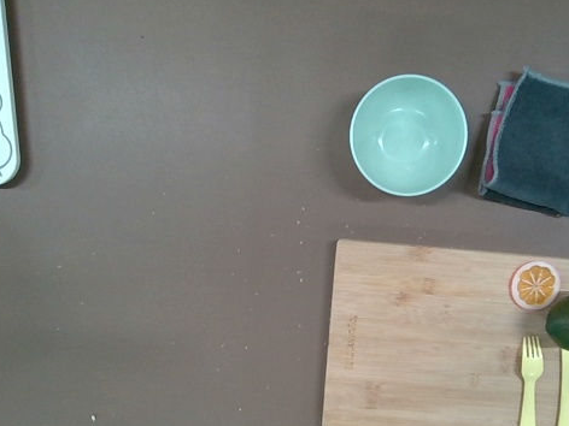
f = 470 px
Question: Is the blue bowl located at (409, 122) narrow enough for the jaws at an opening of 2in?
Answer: no

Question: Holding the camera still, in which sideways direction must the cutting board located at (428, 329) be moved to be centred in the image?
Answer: left

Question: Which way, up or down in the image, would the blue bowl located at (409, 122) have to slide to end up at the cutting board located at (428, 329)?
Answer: down

